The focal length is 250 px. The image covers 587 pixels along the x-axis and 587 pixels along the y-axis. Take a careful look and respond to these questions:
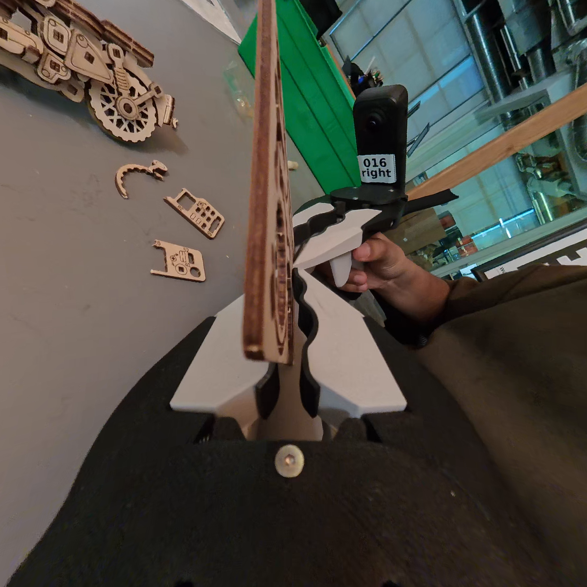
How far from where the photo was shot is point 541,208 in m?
4.12

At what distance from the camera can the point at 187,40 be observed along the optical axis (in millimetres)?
271

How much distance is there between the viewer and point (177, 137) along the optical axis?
194 mm

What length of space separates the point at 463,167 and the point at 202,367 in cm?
295.3

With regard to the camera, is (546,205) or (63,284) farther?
(546,205)

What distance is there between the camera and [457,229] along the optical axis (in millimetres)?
4906

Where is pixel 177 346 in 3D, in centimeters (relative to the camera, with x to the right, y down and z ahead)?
(-3.8, 1.8, 8.2)

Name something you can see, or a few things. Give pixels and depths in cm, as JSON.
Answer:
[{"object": "laser-cut wooden sheet", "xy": [270, 190], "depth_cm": 5.1}, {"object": "partly built wheeled model", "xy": [95, 79], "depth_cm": 12.1}, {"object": "grey bench", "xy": [63, 317], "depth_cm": 9.7}]

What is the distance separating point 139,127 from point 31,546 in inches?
7.55

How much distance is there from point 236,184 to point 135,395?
0.690 ft

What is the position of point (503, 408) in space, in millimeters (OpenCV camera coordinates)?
(166, 91, 195)

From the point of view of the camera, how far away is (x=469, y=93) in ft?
15.22

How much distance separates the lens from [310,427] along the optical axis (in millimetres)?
178

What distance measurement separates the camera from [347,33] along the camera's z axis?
4742mm

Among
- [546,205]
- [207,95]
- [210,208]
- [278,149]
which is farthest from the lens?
[546,205]

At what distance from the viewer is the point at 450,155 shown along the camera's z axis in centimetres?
446.0

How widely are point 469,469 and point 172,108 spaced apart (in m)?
0.22

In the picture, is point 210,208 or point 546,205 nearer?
point 210,208
